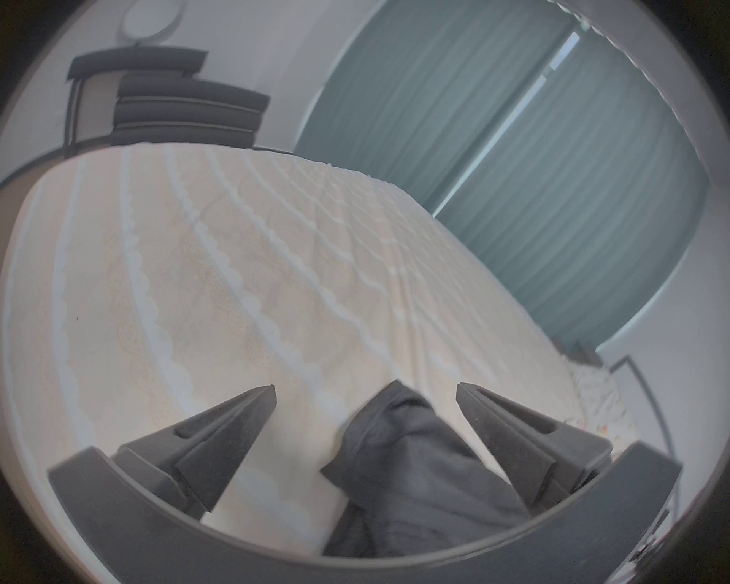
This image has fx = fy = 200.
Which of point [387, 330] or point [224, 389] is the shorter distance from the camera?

Point [224, 389].

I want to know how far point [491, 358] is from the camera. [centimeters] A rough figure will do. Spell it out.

Thirty-three centimetres.

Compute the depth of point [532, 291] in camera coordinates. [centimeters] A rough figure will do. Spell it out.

One hundred twenty centimetres.

